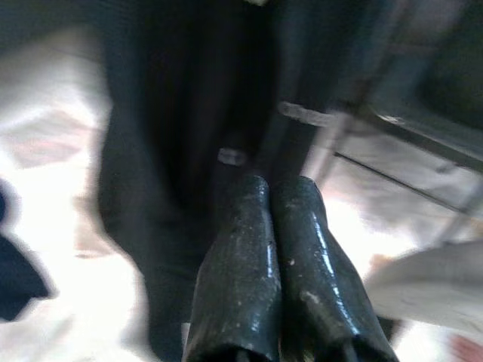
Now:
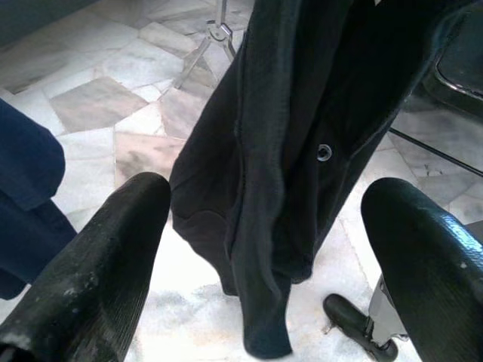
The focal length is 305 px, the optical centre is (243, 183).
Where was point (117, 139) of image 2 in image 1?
[75, 174]
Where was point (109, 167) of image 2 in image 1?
[67, 203]
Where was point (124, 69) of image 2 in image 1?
[81, 103]
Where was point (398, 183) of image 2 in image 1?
on the gripper
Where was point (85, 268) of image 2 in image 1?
on the gripper
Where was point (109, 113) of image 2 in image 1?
[66, 148]
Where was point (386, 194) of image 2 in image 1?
on the gripper
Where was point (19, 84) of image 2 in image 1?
out of view
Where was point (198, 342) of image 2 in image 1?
out of view
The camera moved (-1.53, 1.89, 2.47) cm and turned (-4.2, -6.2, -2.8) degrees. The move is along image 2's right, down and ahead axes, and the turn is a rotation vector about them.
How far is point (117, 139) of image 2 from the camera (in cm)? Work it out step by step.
Same point in image 1: (75, 174)
Lens distortion: small
Without the rotation = (75, 174) rotated by (4.2, 6.2, 2.8) degrees = (116, 145)
Disparity in y = 145 - 139 = 6 px, too small to triangulate
Depth ≈ 98.3 cm
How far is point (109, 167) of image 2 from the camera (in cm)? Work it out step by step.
Same point in image 1: (67, 203)
Lens distortion: small
Without the rotation = (67, 203) rotated by (4.2, 6.2, 2.8) degrees = (109, 173)
Disparity in y = 173 - 167 = 6 px, too small to triangulate
Depth ≈ 92.9 cm
